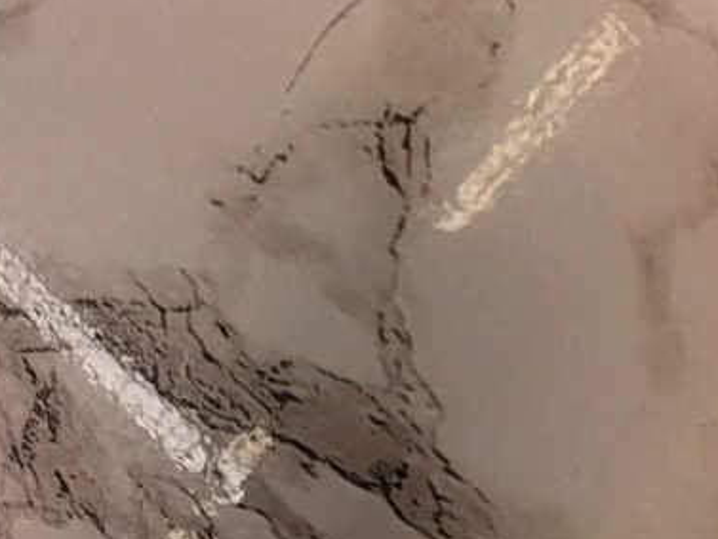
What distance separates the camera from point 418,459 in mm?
94

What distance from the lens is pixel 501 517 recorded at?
0.093 meters

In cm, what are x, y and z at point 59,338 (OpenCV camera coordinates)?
(-4.8, 1.0, 9.8)

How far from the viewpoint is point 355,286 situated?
0.096m

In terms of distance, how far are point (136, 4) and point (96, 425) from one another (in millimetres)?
68

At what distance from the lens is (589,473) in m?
0.093

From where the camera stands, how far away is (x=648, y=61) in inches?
3.69

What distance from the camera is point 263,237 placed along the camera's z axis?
9.6 centimetres

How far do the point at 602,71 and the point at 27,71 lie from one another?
0.308 ft

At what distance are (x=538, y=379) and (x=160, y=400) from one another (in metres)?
0.057

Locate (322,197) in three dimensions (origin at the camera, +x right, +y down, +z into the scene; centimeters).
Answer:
(-0.5, -1.1, 9.6)

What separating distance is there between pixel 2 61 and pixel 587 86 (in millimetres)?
97

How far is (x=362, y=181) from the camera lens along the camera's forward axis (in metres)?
0.096

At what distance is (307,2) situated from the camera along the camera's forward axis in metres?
0.097

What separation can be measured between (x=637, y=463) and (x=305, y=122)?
0.239 feet

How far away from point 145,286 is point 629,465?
0.080 meters

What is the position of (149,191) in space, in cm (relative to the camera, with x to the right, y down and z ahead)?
(-3.2, -1.2, 9.8)

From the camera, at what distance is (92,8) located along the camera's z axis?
0.099 meters
